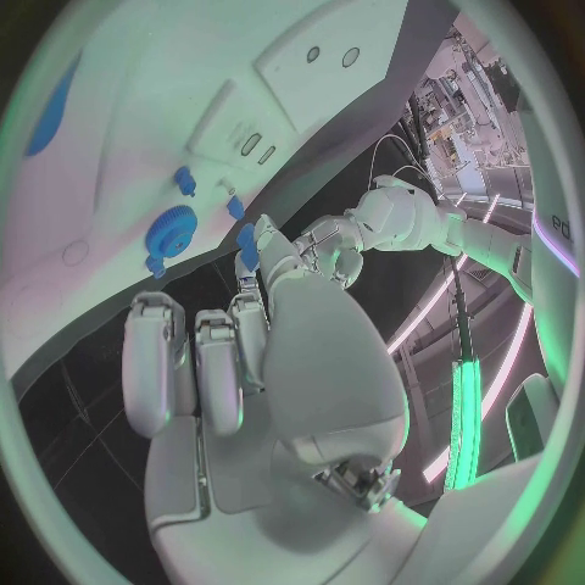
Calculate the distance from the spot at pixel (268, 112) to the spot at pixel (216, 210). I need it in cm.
12.7 cm
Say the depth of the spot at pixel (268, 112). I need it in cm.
10.9 cm
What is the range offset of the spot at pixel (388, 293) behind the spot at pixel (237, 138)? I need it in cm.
98.1 cm
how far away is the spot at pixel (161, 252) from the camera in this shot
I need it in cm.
14.3 cm
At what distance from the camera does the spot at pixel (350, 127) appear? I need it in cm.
24.1 cm
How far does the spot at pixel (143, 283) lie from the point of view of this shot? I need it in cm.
18.0 cm
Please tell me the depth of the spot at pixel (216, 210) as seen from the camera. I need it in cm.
20.1 cm
